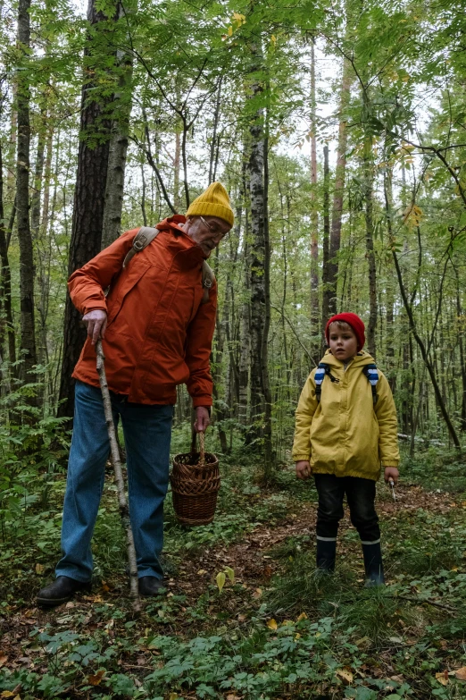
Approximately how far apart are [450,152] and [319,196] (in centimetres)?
257

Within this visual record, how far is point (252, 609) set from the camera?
9.87 feet

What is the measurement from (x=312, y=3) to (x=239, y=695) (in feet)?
14.8

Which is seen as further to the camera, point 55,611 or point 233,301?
point 233,301

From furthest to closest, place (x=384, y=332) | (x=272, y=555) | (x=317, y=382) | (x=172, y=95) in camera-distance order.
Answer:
(x=384, y=332)
(x=172, y=95)
(x=272, y=555)
(x=317, y=382)

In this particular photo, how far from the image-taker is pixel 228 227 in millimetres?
3363

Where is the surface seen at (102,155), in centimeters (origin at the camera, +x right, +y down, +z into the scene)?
(-176, -262, 637)

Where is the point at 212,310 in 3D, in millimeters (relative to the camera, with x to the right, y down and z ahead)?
(-152, -298, 3592)

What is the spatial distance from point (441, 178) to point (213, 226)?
3882mm

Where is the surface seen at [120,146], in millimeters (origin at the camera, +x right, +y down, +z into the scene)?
(-1441, -2618, 6090)

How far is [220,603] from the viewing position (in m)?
3.14

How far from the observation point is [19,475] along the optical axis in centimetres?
458

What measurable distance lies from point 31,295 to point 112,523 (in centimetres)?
417

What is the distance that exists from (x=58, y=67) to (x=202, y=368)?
10.6 feet

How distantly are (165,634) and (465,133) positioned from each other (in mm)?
7455

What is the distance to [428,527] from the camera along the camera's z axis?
16.1ft

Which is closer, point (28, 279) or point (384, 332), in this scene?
point (28, 279)

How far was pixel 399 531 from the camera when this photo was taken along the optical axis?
4.72 metres

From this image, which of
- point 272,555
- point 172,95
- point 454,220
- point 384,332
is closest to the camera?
point 272,555

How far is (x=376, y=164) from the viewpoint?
6668 mm

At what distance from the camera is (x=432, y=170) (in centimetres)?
650

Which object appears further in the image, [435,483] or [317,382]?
[435,483]

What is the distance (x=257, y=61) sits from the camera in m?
4.84
